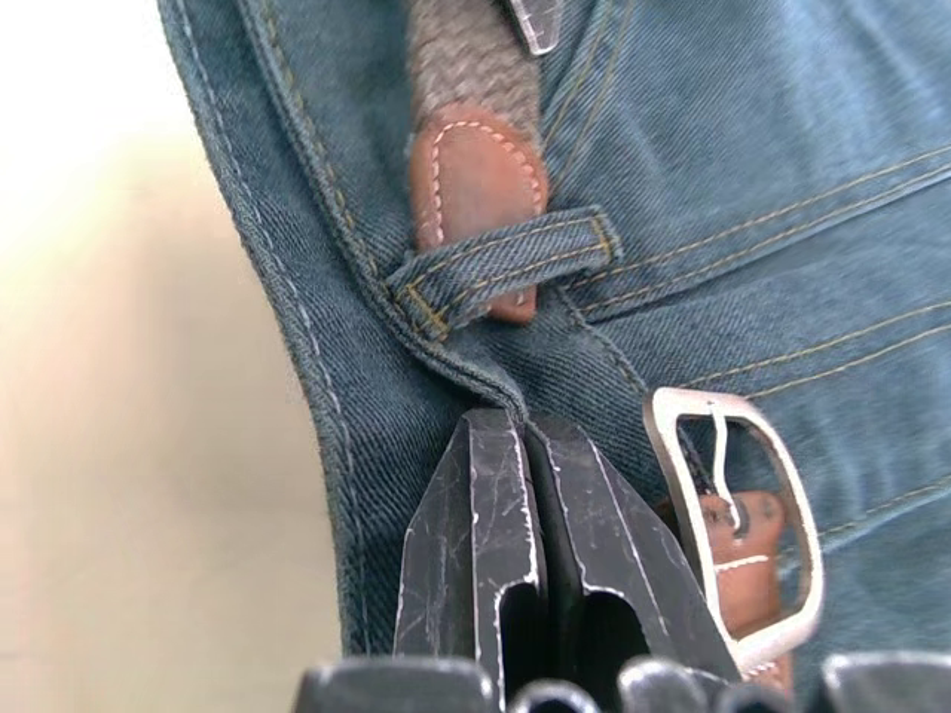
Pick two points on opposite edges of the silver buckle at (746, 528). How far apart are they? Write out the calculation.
Real span ≈ 4.3 cm
Endpoints: (704, 392), (785, 653)
Span in pixels = √((785 − 704)² + (653 − 392)²) = 273 px
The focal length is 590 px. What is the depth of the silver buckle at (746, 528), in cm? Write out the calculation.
Depth = focal length × real span / span in pixels = 590 × 4.3 / 273 = 9.3 cm
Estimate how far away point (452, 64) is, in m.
0.103
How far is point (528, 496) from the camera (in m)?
0.067
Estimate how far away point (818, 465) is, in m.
0.116
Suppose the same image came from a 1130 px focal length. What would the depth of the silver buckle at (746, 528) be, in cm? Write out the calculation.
Depth = focal length × real span / span in pixels = 1130 × 4.3 / 273 = 17.8 cm
